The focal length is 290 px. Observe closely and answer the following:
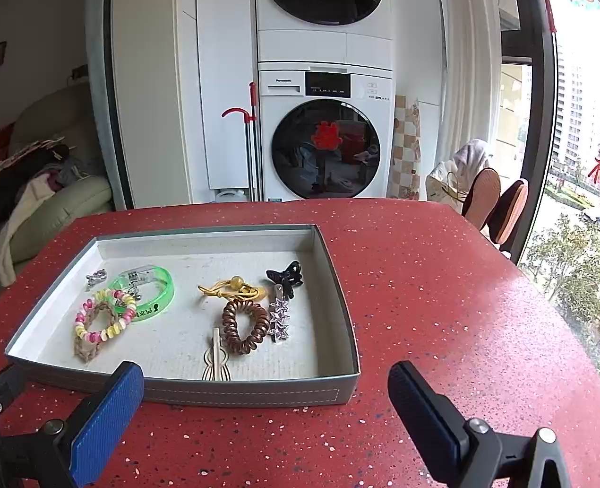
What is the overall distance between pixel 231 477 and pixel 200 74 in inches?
54.01

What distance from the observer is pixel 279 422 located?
164mm

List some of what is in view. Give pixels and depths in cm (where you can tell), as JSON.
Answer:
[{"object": "grey tray", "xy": [244, 393], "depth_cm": 15.8}, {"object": "star clip", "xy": [278, 319], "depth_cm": 23.6}, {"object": "red speckled table", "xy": [438, 313], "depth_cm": 26.4}, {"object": "brown coil hair tie", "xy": [246, 325]}, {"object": "small charm", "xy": [97, 278], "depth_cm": 27.5}, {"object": "yellow tie", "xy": [230, 288]}]

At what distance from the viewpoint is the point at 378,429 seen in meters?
0.160

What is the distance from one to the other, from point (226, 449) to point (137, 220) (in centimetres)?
41.6

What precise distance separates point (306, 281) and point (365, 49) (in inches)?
46.40

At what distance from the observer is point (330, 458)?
14.2 cm

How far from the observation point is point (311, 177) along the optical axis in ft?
4.308

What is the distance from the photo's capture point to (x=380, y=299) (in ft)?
0.919

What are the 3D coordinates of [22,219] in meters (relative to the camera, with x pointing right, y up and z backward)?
(-0.971, 0.134, -0.683)

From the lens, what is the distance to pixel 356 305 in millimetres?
272

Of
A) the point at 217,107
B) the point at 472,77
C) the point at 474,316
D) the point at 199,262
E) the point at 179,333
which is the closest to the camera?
the point at 179,333

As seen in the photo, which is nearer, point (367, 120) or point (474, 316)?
point (474, 316)

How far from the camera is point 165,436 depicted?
0.143 m

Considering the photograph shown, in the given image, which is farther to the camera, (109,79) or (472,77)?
(472,77)

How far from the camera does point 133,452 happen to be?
0.420 feet

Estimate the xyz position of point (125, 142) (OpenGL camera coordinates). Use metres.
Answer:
(-0.644, 0.412, -0.920)

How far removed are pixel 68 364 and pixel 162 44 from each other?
3.380 feet
